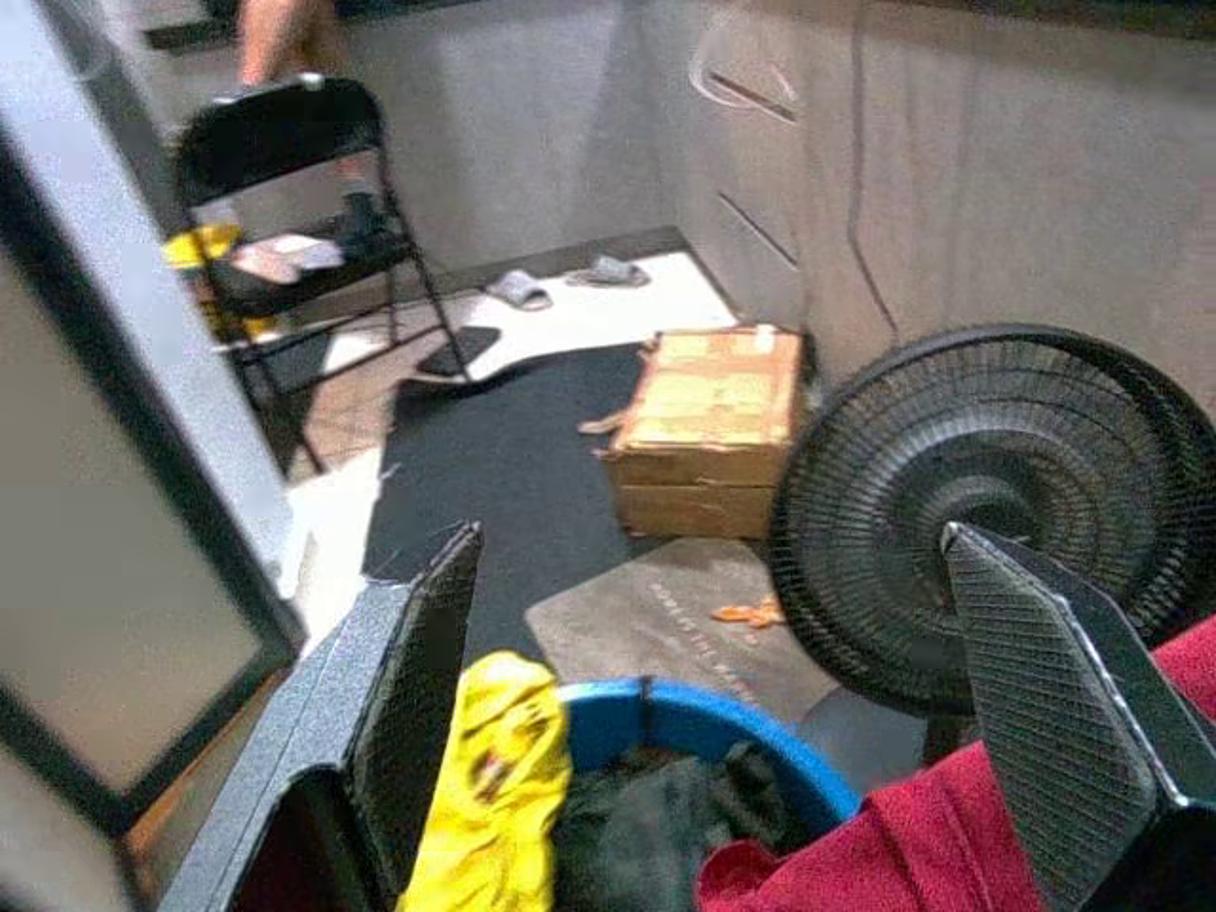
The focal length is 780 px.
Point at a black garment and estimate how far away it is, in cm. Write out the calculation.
Position in the image: (643, 821)
Endpoints: (554, 839), (798, 821)
Span in the image = sqrt((798 - 554)^2 + (839 - 821)^2) = 245 px
Physical span ≈ 15.6 cm
Distance = focal length * physical span / span in the image = 780 * 15.6 / 245 = 49.7 cm
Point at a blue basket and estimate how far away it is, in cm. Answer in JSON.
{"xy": [622, 713], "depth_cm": 49.9}
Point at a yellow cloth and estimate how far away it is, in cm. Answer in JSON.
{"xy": [504, 774], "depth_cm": 46.7}
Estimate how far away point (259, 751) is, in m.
0.07
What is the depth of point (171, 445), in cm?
100.2
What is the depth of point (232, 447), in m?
1.15
